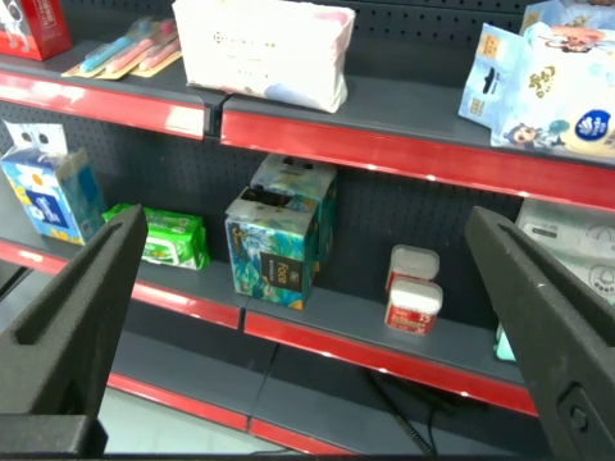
is the spot at pixel column 309, row 282 closer than 40 centimetres to the camera
Yes or no?
Answer: no
Let me know the depth of the teal box seen at column 281, row 243. Answer in centimeters. No need to be exact. Say it as you would aloud.
Answer: sixty-five centimetres
How much farther into the scene does the spot at pixel column 345, row 178 lie than the spot at pixel column 144, row 108 (centimeters)? No need to be exact. Say it as you would aloud.
Answer: twenty-seven centimetres
How much is the distance from the spot at pixel column 458, row 392 to the teal box seen at column 281, row 243 (centimeters)? No need to be exact. Say it as you would aloud.
Answer: thirty-seven centimetres
Let me know the depth of the spot at pixel column 458, row 392. Answer in centimeters. No need to be exact. Say it as you would aloud.
Answer: sixty-nine centimetres
Can you tell how far the spot at pixel column 255, row 208 is from the camera (centimeters)? No need to be exact. Say it as you would aloud.
Answer: sixty-six centimetres
How far is the spot at pixel column 331, row 200 from me, looking through this camera (centimeters)? No need to be exact. Say it as you would aloud.
Answer: seventy-five centimetres
